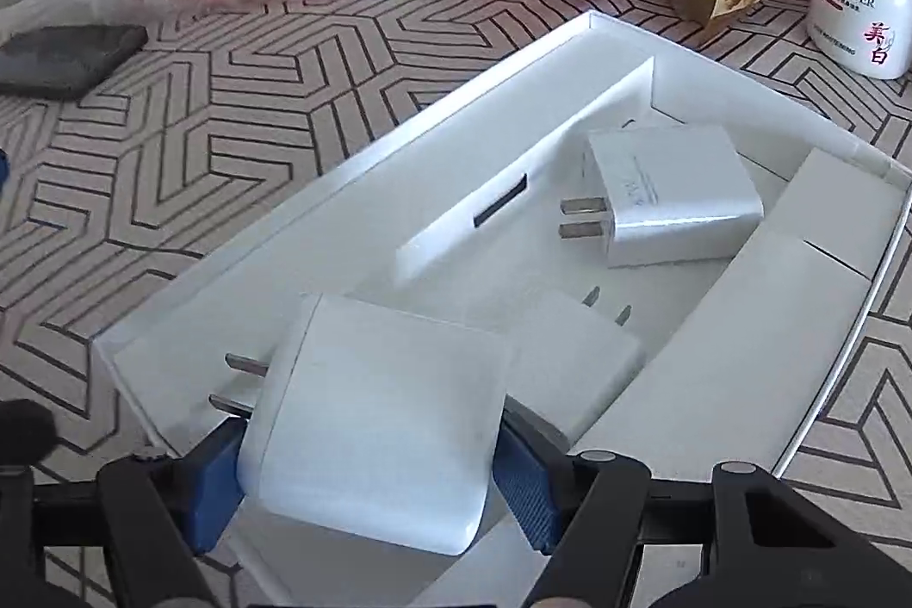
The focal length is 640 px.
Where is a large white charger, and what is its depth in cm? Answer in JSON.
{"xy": [370, 433], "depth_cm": 12.5}
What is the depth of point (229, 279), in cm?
20.7
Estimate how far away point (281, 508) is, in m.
0.123
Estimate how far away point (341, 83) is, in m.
0.332
